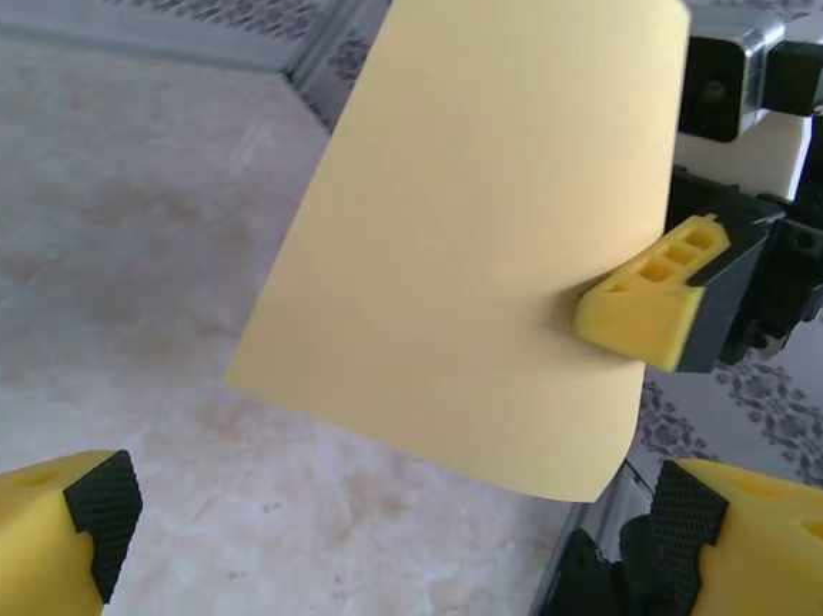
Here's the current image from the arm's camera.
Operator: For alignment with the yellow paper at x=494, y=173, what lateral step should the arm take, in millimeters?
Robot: 30 millimeters right
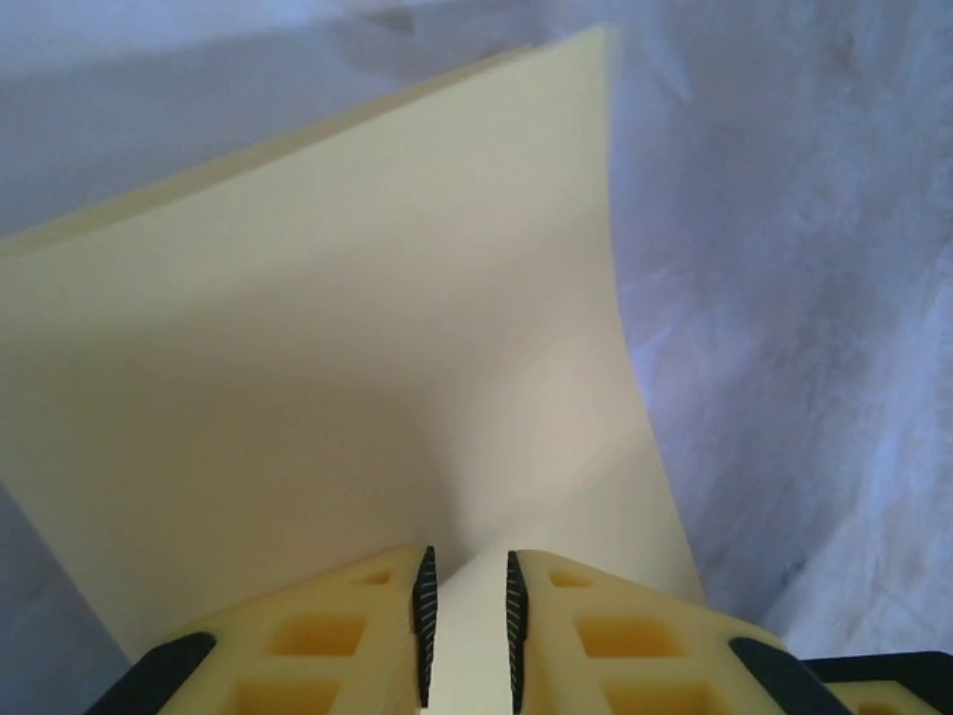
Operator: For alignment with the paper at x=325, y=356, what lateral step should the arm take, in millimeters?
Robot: 21 millimeters left
